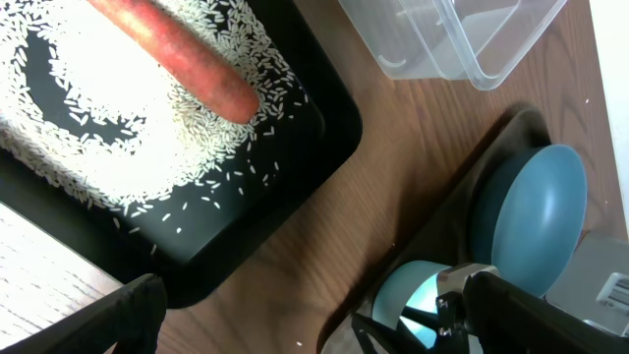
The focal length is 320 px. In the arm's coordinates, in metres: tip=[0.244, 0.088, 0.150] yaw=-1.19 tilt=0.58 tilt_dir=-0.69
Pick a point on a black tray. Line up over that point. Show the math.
Black tray: pixel (200, 255)
Going straight down, the gripper lands at: (207, 187)
Offset right in the image ~ -0.008 m
Offset up in the image ~ -0.050 m
Image right, in the arm's axes = (cos(yaw), sin(yaw)) = (cos(-1.19), sin(-1.19)) = (0.372, -0.928)
Image up, in the arm's axes = (-sin(yaw), cos(yaw)) = (0.928, 0.372)
Move = offset right * image right + offset up * image up = -0.008 * (0.372, -0.928) + (-0.050) * (0.928, 0.372) = (-0.049, -0.011) m
New position = tip + move = (0.244, 0.088) + (-0.049, -0.011) = (0.195, 0.077) m
Length of the move = sqrt((-0.049)**2 + (-0.011)**2) = 0.050 m
Lined up to begin with (within 0.02 m)? 0.050 >= 0.02, so no
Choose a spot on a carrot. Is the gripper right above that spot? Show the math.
Carrot: pixel (198, 67)
Going straight down, the gripper lands at: (207, 187)
Offset right in the image ~ -0.007 m
Offset up in the image ~ 0.078 m
Image right, in the arm's axes = (cos(yaw), sin(yaw)) = (cos(-1.19), sin(-1.19)) = (0.372, -0.928)
Image up, in the arm's axes = (-sin(yaw), cos(yaw)) = (0.928, 0.372)
Move = offset right * image right + offset up * image up = -0.007 * (0.372, -0.928) + 0.078 * (0.928, 0.372) = (0.070, 0.036) m
New position = tip + move = (0.244, 0.088) + (0.070, 0.036) = (0.314, 0.124) m
Length of the move = sqrt(0.070**2 + 0.036**2) = 0.079 m
Lined up (within 0.02 m)? 0.079 >= 0.02, so no
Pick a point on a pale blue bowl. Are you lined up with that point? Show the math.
Pale blue bowl: pixel (529, 207)
Going straight down, the gripper lands at: (207, 187)
Offset right in the image ~ 0.415 m
Offset up in the image ~ -0.068 m
Image right, in the arm's axes = (cos(yaw), sin(yaw)) = (cos(-1.19), sin(-1.19)) = (0.372, -0.928)
Image up, in the arm's axes = (-sin(yaw), cos(yaw)) = (0.928, 0.372)
Move = offset right * image right + offset up * image up = 0.415 * (0.372, -0.928) + (-0.068) * (0.928, 0.372) = (0.091, -0.410) m
New position = tip + move = (0.244, 0.088) + (0.091, -0.410) = (0.335, -0.322) m
Length of the move = sqrt(0.091**2 + (-0.410)**2) = 0.420 m
Lined up (within 0.02 m)? 0.420 >= 0.02, so no
